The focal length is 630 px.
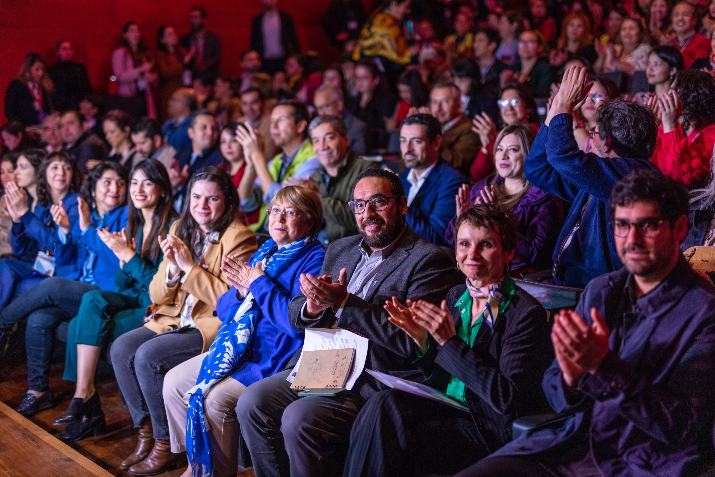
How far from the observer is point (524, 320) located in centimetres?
173

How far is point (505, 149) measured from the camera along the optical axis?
2822mm

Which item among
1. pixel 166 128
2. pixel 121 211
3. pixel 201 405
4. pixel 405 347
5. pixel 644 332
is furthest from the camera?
pixel 166 128

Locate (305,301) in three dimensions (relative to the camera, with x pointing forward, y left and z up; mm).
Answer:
(2176, 179, -217)

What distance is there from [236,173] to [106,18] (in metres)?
4.36

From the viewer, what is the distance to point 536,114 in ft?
12.1

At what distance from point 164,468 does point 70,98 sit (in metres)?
5.39

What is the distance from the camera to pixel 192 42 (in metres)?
7.62

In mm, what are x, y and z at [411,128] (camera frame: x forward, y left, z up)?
(3197, -273, 557)

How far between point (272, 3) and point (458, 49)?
251cm

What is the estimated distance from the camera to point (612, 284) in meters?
1.57

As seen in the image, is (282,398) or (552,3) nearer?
(282,398)

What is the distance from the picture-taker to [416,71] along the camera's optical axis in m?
5.25

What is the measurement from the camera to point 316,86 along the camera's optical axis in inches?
246

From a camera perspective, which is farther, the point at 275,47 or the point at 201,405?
the point at 275,47

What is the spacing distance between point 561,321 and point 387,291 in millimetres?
812

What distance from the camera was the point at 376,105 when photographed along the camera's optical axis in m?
5.40

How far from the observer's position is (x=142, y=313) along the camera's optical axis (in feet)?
10.3

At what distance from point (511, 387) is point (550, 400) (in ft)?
0.41

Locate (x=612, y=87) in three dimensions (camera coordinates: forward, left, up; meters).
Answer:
(3.19, -1.29, 0.76)

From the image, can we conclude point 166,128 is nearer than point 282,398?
No

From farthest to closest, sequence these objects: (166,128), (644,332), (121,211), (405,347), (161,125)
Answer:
(161,125)
(166,128)
(121,211)
(405,347)
(644,332)

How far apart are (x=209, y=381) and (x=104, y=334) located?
94cm
